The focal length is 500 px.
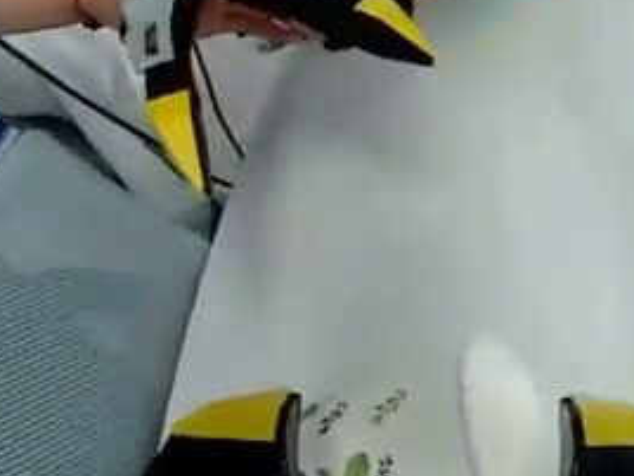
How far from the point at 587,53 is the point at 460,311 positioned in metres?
0.195

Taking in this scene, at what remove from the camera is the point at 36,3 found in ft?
0.943

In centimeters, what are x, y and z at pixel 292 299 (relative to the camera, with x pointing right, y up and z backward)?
(-1.4, -3.5, -28.0)

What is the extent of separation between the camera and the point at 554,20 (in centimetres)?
30.9

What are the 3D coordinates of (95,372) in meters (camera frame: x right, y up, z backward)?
(-0.140, -0.085, -0.282)

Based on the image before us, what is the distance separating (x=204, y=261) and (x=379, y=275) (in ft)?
0.496

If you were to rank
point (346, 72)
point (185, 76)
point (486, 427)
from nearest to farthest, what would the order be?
point (486, 427), point (185, 76), point (346, 72)

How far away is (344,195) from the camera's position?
31.1cm

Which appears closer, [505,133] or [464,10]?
[505,133]

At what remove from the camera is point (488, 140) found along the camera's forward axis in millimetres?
272

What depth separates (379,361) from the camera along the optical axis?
225mm

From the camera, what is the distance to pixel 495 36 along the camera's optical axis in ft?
1.095

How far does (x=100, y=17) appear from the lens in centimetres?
28.8

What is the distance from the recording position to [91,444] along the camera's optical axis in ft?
0.865

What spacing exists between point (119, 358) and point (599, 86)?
1.111ft

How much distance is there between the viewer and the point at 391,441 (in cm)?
12.9

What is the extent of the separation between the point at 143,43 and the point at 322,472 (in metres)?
0.209

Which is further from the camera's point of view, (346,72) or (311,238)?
(346,72)

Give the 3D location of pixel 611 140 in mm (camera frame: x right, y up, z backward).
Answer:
(151, 49, -223)

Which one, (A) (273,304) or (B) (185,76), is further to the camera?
(A) (273,304)

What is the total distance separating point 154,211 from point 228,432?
0.894ft

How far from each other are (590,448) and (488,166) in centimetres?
20.2

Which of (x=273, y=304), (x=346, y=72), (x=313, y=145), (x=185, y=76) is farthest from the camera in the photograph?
(x=346, y=72)
